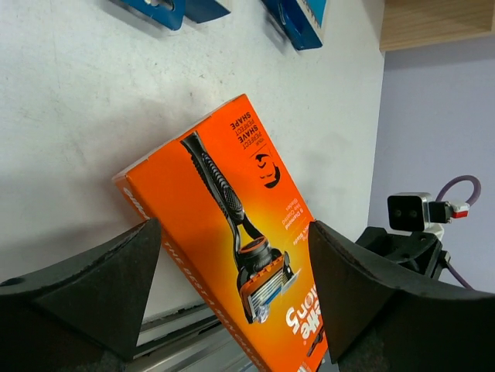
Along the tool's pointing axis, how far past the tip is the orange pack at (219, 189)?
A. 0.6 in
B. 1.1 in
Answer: B.
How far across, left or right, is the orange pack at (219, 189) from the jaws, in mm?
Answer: 11 mm left.
